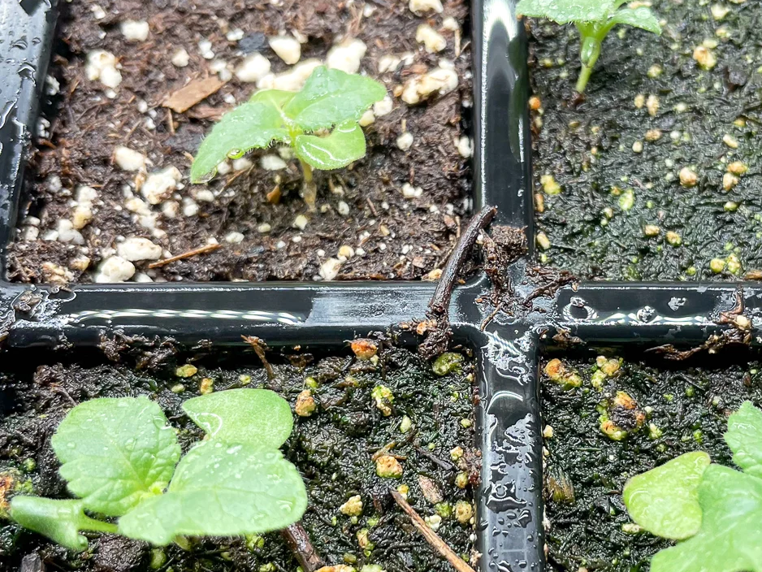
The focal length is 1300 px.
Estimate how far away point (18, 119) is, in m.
0.141
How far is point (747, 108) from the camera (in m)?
0.147
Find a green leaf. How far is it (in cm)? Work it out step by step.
Position in the image: (221, 496)
Endpoints: (119, 520), (300, 477)
Span in pixels = sqrt((300 - 119)^2 + (520 - 477)^2) = 186 px
Real span: about 1.5 cm
Depth = focal length * real span / span in pixels = 1300 * 1.5 / 186 = 10.5 cm
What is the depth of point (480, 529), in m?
0.123
